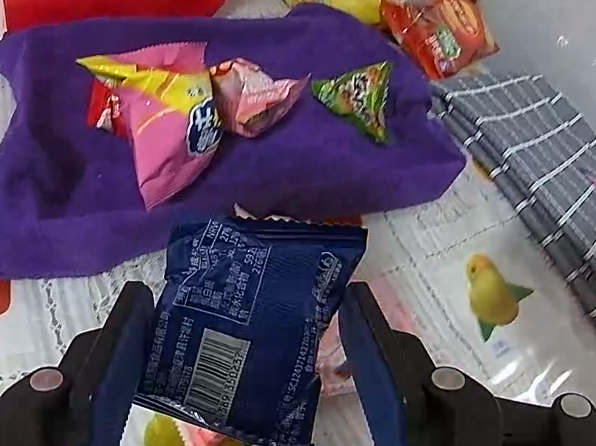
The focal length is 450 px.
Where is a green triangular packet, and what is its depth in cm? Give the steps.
Position in the image: (360, 98)
Edges: (317, 100), (389, 102)
Size in the image = √((389 - 317)² + (102 - 100)²) = 72 px
Actual size ≈ 6.4 cm
Depth = focal length × actual size / size in the image = 450 × 6.4 / 72 = 40.0 cm
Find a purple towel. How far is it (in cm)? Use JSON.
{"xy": [77, 197], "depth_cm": 28.2}
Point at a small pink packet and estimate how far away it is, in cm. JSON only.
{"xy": [254, 101], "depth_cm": 30.5}
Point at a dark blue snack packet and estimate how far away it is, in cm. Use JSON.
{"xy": [254, 329], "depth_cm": 10.6}
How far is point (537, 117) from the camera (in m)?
0.479
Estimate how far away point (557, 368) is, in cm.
27.4
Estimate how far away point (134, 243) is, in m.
0.254
